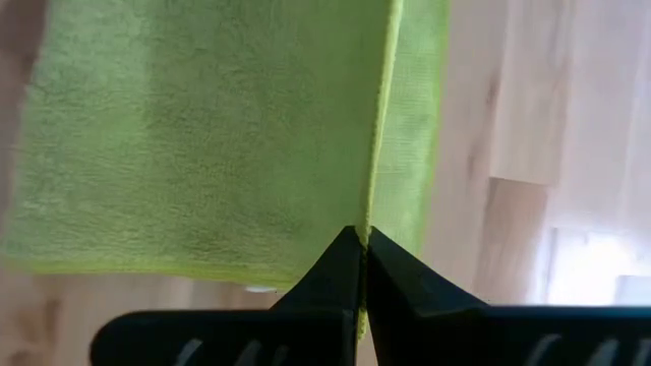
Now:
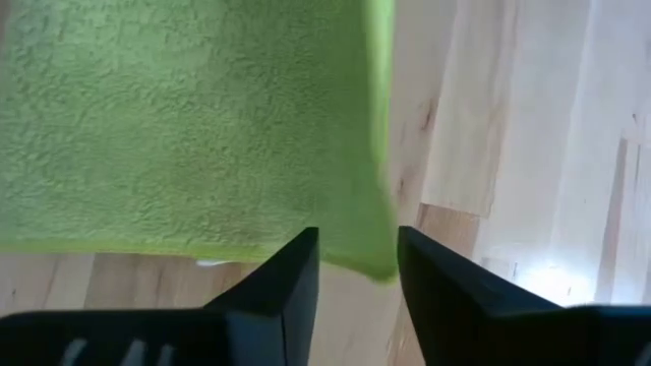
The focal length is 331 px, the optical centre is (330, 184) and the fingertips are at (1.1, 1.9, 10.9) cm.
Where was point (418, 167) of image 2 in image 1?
[485, 141]
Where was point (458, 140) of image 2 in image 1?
[522, 111]
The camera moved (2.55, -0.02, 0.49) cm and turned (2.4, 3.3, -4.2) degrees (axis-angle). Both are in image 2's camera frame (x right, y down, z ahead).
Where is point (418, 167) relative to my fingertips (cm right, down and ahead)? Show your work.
Match in image 1: (485, 141)
Lens distortion: small
Corrected for the turn = (485, 141) rotated by (-2.4, -3.3, 4.2) degrees = (464, 166)
Shift in x = 464 - 418 = 46 px
Pixels from centre = 464 - 330 = 134 px
Depth = (focal length * move right - pixels from centre * move ahead) / shift = (331 * 2.55 - 134 * 0.49) / 46 = (844.05 - 65.66) / 46 = 778.39 / 46 = 16.9 cm
Right of the camera = (x - centre x) * depth / focal length = (418 - 330) * 16.9 / 331 = 4.5 cm
Down from the camera = (y - centre y) * depth / focal length = (167 - 184) * 16.9 / 331 = -0.9 cm
Offset = (right, down, depth) - fingertips = (4.5, -0.9, 16.9) - (1.1, 1.9, 10.9) = (3.4, -2.8, 6.0) cm
Between the fingers? no
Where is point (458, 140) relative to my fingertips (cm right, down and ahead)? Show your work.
Match in image 1: (522, 111)
Lens distortion: small
Corrected for the turn = (522, 111) rotated by (-2.4, -3.3, 4.2) degrees = (500, 140)
Shift in x = 500 - 458 = 42 px
Pixels from centre = 500 - 330 = 170 px
Depth = (focal length * move right - pixels from centre * move ahead) / shift = (331 * 2.55 - 170 * 0.49) / 42 = (844.05 - 83.3) / 42 = 760.75 / 42 = 18.1 cm
Right of the camera = (x - centre x) * depth / focal length = (458 - 330) * 18.1 / 331 = 7.0 cm
Down from the camera = (y - centre y) * depth / focal length = (140 - 184) * 18.1 / 331 = -2.4 cm
Offset = (right, down, depth) - fingertips = (7.0, -2.4, 18.1) - (1.1, 1.9, 10.9) = (5.9, -4.3, 7.2) cm
Between the fingers? no
